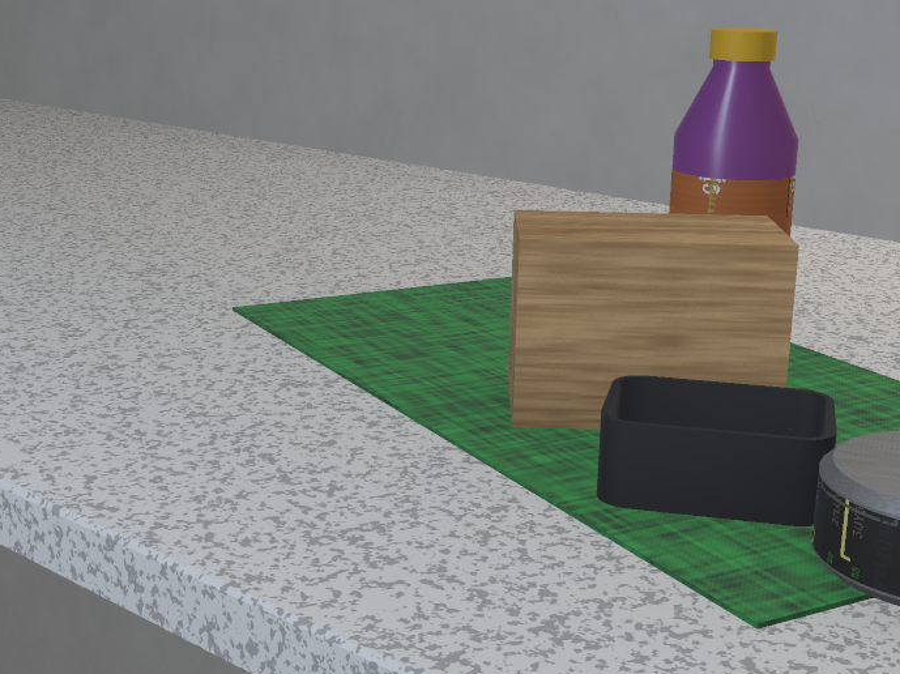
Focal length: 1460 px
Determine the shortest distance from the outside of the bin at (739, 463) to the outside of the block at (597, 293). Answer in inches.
1.1
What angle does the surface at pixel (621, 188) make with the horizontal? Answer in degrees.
90
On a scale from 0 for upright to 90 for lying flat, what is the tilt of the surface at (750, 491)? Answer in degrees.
0
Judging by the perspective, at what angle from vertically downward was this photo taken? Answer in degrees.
75
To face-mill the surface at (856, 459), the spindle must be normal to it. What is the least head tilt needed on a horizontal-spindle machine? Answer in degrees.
90
